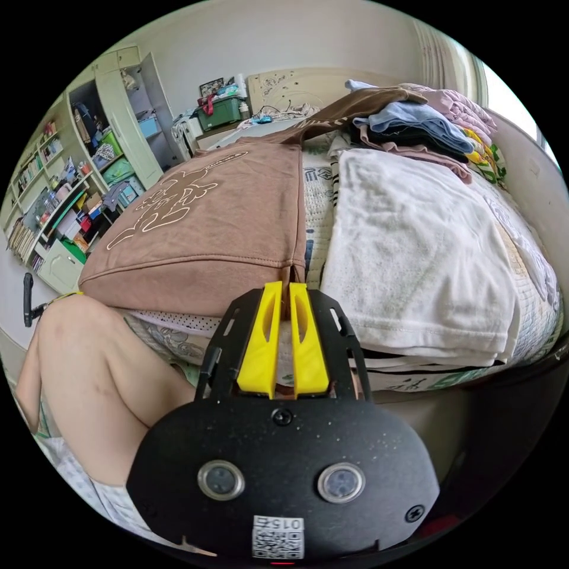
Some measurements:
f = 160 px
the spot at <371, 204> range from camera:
19.6 centimetres
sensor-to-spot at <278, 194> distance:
25.8 centimetres
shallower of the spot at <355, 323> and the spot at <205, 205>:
the spot at <355, 323>
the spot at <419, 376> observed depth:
15.6 centimetres
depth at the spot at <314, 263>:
19.1 centimetres
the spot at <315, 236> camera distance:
21.9 centimetres
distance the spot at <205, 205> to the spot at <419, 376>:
43.5 centimetres
